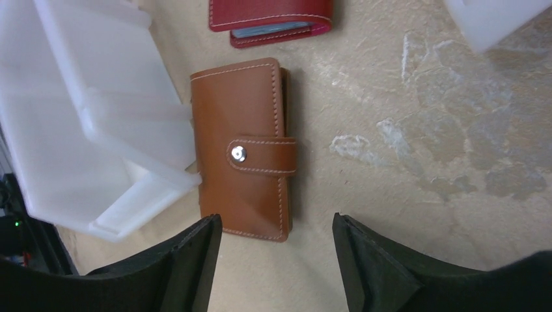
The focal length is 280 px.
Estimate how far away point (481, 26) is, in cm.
9.1
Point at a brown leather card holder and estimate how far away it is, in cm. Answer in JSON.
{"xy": [246, 151], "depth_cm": 16.2}
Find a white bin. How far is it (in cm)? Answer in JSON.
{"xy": [94, 115], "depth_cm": 14.8}
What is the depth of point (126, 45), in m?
0.20
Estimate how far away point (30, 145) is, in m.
0.22
